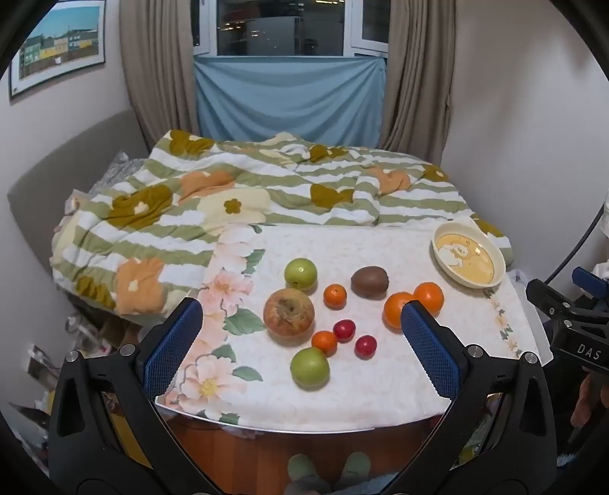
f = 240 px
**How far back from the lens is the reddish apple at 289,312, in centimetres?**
29.8

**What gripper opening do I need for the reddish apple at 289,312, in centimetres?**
6.9

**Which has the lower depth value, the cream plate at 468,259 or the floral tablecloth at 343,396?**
floral tablecloth

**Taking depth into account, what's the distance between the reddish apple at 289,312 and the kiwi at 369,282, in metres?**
0.143

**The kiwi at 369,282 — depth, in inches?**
14.3

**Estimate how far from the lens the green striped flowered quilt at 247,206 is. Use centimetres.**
85.2

